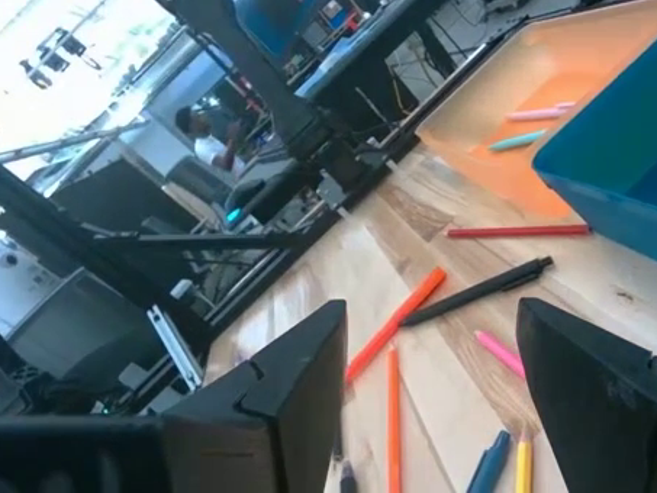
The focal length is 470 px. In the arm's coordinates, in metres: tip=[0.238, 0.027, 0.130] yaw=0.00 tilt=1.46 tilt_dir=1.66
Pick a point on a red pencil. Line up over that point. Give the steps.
Red pencil: at (517, 232)
Spot straight below the gripper: below the image
Gap right in the image: about 0.002 m
Gap up in the image: about 0.259 m
Image right, in the arm's axes = (cos(yaw), sin(yaw)) = (cos(0.00), sin(0.00)) = (1.000, 0.000)
Image up, in the arm's axes = (-sin(yaw), cos(yaw)) = (0.000, 1.000)
Move = gap right * image right + gap up * image up = 0.002 * (1.000, 0.000) + 0.259 * (0.000, 1.000) = (0.002, 0.259) m
Goal = tip + move = (0.238, 0.027) + (0.002, 0.259) = (0.240, 0.286) m
Length of the move = sqrt(0.002^2 + 0.259^2) = 0.259 m
Lined up before moving (within 0.02 m)? 0.259 >= 0.02, so no
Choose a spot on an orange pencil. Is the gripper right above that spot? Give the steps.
Orange pencil: at (393, 324)
Spot straight below the gripper: below the image
Gap right in the image: about -0.131 m
Gap up in the image: about 0.244 m
Image right, in the arm's axes = (cos(yaw), sin(yaw)) = (cos(0.00), sin(0.00)) = (1.000, 0.000)
Image up, in the arm's axes = (-sin(yaw), cos(yaw)) = (0.000, 1.000)
Move = gap right * image right + gap up * image up = -0.131 * (1.000, 0.000) + 0.244 * (0.000, 1.000) = (-0.131, 0.244) m
Goal = tip + move = (0.238, 0.027) + (-0.131, 0.244) = (0.107, 0.271) m
Length of the move = sqrt((-0.131)^2 + 0.244^2) = 0.277 m
Lined up (within 0.02 m)? 0.277 >= 0.02, so no
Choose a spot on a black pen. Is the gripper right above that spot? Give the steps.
Black pen: at (480, 290)
Spot straight below the gripper: below the image
Gap right in the image: about -0.043 m
Gap up in the image: about 0.215 m
Image right, in the arm's axes = (cos(yaw), sin(yaw)) = (cos(0.00), sin(0.00)) = (1.000, 0.000)
Image up, in the arm's axes = (-sin(yaw), cos(yaw)) = (0.000, 1.000)
Move = gap right * image right + gap up * image up = -0.043 * (1.000, 0.000) + 0.215 * (0.000, 1.000) = (-0.043, 0.215) m
Goal = tip + move = (0.238, 0.027) + (-0.043, 0.215) = (0.195, 0.242) m
Length of the move = sqrt((-0.043)^2 + 0.215^2) = 0.219 m
Lined up (within 0.02 m)? 0.219 >= 0.02, so no
